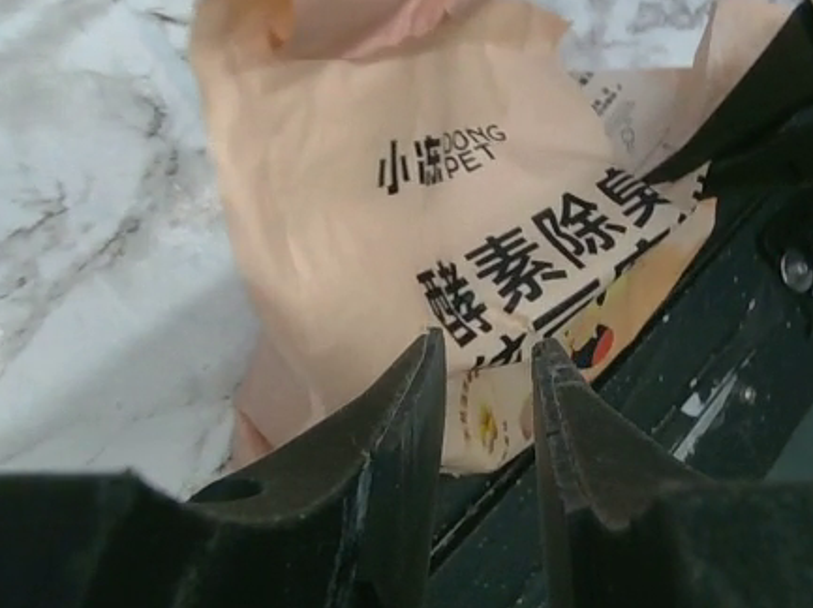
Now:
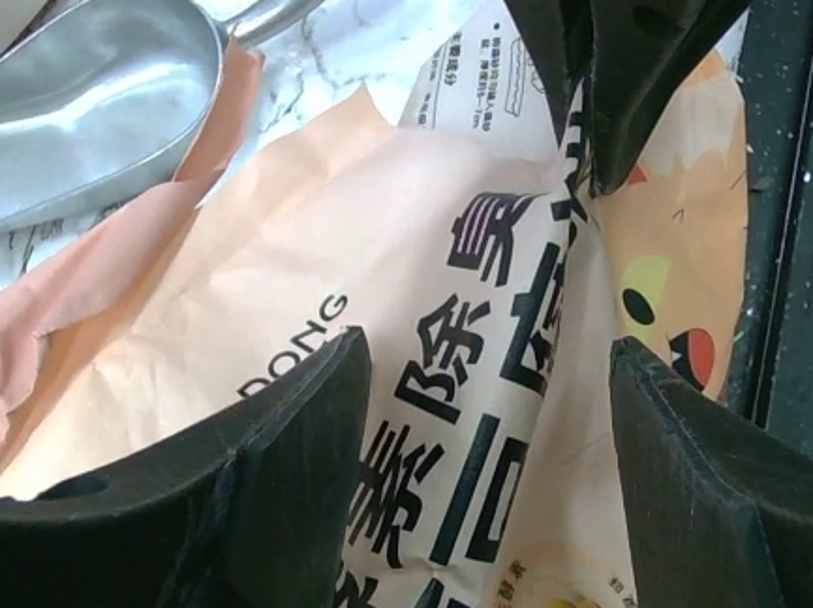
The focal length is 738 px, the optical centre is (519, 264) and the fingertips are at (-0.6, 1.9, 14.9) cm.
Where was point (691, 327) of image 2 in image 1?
[609, 326]
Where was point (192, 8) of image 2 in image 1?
out of view
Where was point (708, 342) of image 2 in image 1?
[610, 341]
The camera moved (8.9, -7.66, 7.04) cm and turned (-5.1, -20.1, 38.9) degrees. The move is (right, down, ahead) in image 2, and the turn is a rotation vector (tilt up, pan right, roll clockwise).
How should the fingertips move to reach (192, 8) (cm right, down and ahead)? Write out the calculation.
Same point in image 1: out of view, so can't triangulate
Estimated depth ≈ 29.6 cm
Right of the camera ≈ -13.3 cm
Down from the camera ≈ -10.4 cm
From the fingertips = (right, down, depth) - fingertips = (-13.3, -10.4, 29.6) - (-0.6, 1.9, 14.9) = (-12.7, -12.3, 14.7) cm
If I closed now, would that point be between the fingertips? no
